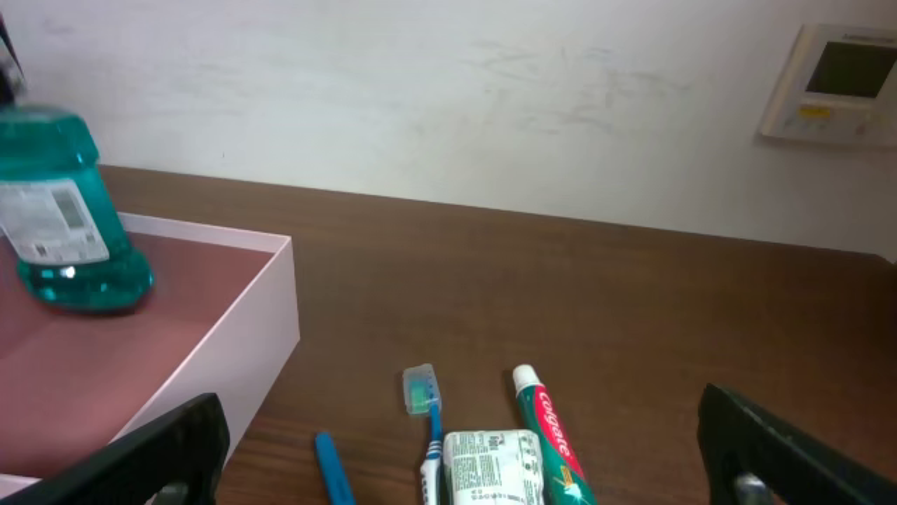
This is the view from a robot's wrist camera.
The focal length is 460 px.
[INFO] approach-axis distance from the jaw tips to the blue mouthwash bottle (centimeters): 19.6
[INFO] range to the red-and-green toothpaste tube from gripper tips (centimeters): 19.7
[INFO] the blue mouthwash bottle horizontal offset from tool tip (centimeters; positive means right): -24.2
